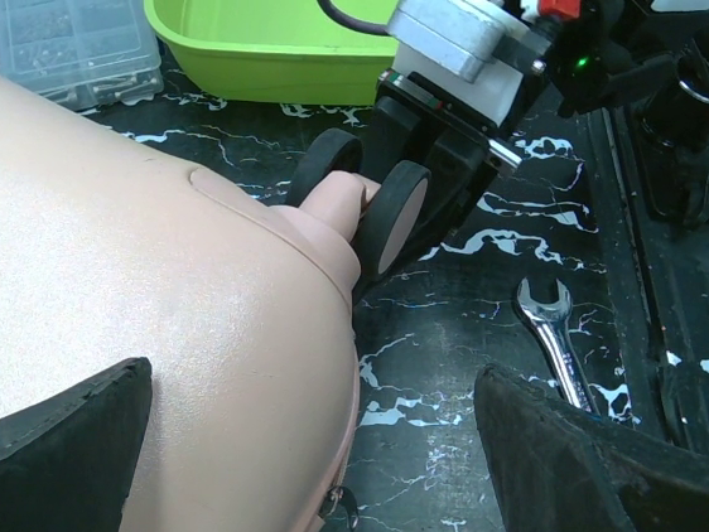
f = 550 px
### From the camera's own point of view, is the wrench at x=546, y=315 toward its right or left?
right

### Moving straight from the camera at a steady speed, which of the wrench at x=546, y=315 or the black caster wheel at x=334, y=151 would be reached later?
the wrench

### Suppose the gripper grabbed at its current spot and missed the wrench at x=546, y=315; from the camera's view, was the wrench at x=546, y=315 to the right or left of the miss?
right

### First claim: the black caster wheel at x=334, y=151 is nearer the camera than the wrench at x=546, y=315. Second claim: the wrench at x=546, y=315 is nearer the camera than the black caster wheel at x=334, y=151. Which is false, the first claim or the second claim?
the second claim

